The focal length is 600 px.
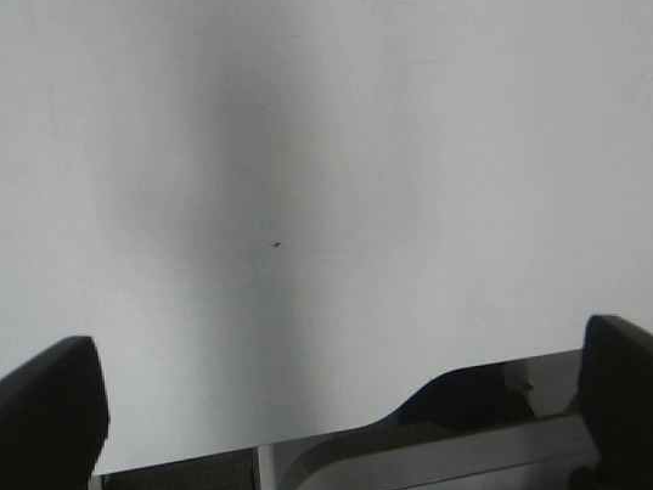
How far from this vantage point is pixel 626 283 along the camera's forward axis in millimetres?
311

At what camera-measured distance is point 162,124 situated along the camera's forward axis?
0.257m

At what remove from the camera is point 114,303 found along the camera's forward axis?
26.8 centimetres

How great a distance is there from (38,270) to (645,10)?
0.300 metres

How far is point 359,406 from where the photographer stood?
294 mm

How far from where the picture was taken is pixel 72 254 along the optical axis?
0.261 m

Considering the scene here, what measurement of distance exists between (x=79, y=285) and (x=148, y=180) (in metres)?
0.054

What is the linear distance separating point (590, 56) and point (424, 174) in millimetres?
97

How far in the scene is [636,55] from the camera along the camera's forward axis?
284 mm

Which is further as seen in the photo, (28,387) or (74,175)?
(74,175)

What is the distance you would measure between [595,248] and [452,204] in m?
0.081

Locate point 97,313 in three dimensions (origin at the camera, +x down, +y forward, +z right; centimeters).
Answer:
(2.9, 26.8, -9.9)

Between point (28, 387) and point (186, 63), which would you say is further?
point (186, 63)

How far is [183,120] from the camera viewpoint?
25.8cm

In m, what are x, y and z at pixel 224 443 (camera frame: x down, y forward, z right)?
(0.093, 0.288, -0.048)

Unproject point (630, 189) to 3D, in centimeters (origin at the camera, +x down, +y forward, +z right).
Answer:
(-2.8, 29.9, 15.3)

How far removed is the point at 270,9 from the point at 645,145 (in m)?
0.193

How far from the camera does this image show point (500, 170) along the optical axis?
285 mm

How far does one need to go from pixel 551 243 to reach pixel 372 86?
0.119m

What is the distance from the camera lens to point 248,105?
0.261m
